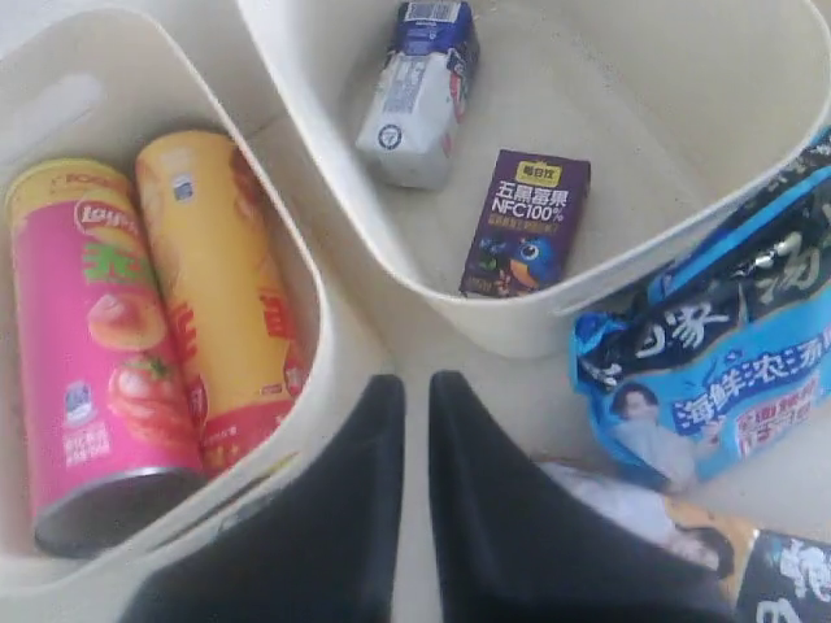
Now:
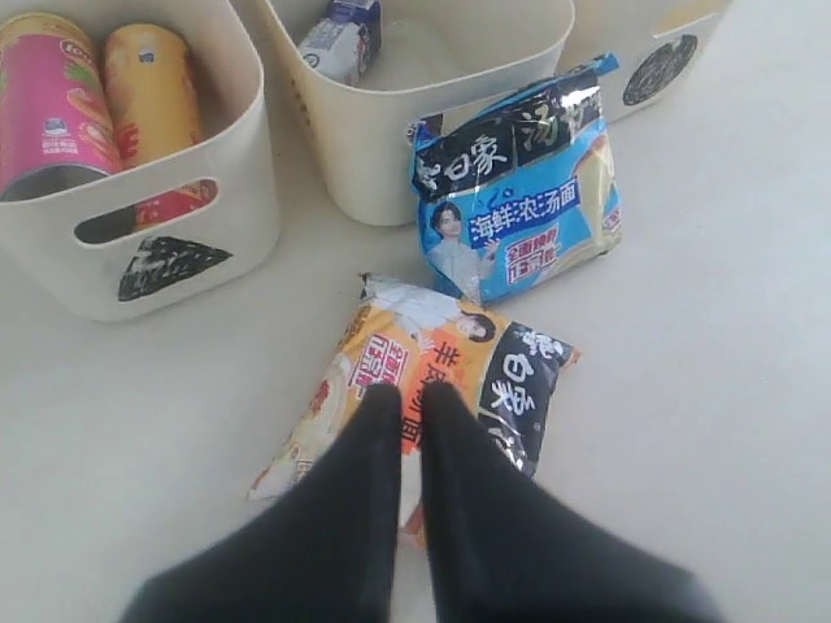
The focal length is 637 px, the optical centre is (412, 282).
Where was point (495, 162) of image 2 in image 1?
[708, 326]
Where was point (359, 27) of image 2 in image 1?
[446, 58]
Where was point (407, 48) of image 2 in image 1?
[515, 46]
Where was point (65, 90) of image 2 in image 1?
[86, 312]
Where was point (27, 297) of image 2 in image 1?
hidden
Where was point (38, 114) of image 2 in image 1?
[55, 382]
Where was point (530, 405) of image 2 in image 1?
out of view
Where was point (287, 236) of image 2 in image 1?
[406, 387]
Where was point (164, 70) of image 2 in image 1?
[208, 203]
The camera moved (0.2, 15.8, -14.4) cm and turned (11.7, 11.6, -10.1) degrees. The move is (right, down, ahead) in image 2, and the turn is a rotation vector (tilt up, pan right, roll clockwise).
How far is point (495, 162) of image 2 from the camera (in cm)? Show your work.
Same point in image 1: (708, 326)
Lens distortion: small
Corrected for the turn = (708, 326) rotated by (-11.7, -11.6, 10.1) degrees = (549, 492)
Disparity in y = 492 - 162 = 330 px
Pixels from centre = 492 - 282 = 210 px
Depth = (focal length * move down - pixels from centre * move ahead) / disparity = (637 * 15.8 - 210 * (-14.4)) / 330 = (10064.6 - (-3024)) / 330 = 13088.6 / 330 = 39.7 cm
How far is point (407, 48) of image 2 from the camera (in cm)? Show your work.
Same point in image 1: (515, 46)
Lens distortion: small
Corrected for the turn = (515, 46) rotated by (-11.7, -11.6, 10.1) degrees = (410, 197)
Disparity in y = 197 - 48 = 149 px
Pixels from centre = 197 - 282 = -85 px
Depth = (focal length * move down - pixels from centre * move ahead) / disparity = (637 * 15.8 - (-85) * (-14.4)) / 149 = (10064.6 - 1224) / 149 = 8840.6 / 149 = 59.3 cm
